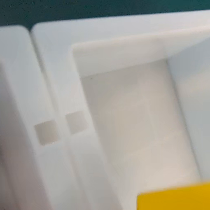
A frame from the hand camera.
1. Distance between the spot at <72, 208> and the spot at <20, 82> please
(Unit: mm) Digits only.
43
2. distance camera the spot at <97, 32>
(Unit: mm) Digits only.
124
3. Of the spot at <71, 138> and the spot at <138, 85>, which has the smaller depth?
spot at <71, 138>
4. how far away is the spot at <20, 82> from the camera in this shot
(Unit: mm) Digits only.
108
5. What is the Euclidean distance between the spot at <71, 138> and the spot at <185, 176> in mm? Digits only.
131
